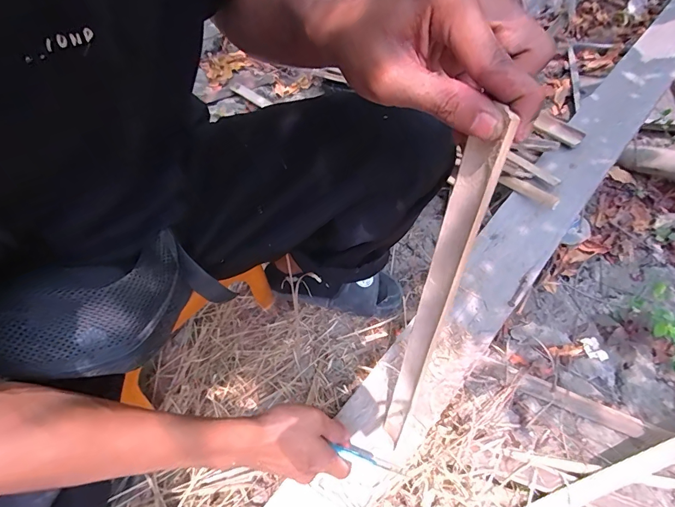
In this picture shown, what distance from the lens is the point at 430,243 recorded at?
81.1 centimetres

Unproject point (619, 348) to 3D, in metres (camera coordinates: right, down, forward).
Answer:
(0.511, 0.173, 0.715)

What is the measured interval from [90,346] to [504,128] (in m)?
0.337

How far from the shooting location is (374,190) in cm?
33.9

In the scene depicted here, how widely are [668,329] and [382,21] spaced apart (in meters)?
0.737

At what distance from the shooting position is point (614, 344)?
28.34 inches

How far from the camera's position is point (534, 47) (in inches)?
7.49

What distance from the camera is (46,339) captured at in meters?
0.304

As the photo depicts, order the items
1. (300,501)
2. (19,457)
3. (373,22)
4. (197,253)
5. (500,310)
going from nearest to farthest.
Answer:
(373,22) < (19,457) < (197,253) < (300,501) < (500,310)

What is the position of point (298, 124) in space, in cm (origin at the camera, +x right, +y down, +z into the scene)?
(-3.5, -11.7, 35.7)

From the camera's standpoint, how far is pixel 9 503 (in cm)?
28.3

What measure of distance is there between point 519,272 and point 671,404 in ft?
1.207

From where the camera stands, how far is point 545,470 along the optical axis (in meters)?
0.552

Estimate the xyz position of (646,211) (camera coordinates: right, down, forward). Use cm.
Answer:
(72.5, -9.8, 92.6)

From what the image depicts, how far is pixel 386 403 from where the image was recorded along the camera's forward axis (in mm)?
521

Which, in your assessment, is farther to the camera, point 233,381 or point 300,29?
point 233,381

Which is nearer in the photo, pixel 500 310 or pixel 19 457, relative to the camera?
pixel 19 457

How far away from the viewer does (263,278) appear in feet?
2.213

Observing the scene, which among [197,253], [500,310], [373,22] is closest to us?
[373,22]

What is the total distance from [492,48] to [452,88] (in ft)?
0.077

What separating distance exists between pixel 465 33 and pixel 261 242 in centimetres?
26.2

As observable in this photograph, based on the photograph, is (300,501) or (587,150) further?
(587,150)

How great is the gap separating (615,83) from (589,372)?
2.153 ft
